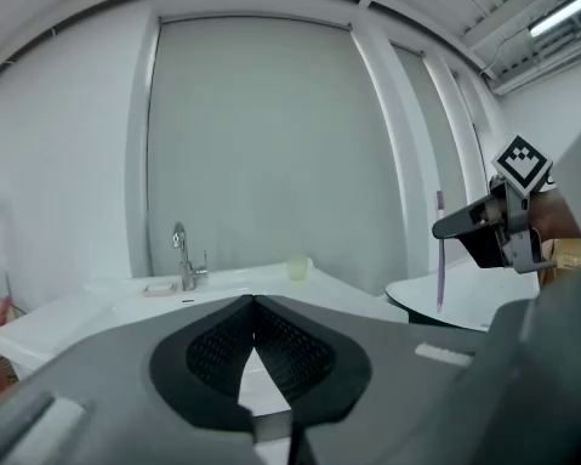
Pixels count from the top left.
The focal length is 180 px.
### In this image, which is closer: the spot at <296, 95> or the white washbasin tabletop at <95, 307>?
The white washbasin tabletop at <95, 307>.

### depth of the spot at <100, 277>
Approximately 52.1 cm.

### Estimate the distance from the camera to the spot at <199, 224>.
Approximately 78.9 cm.

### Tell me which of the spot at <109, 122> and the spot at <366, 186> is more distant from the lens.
The spot at <366, 186>.

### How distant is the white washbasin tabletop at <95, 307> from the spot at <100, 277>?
Approximately 22.0 cm.

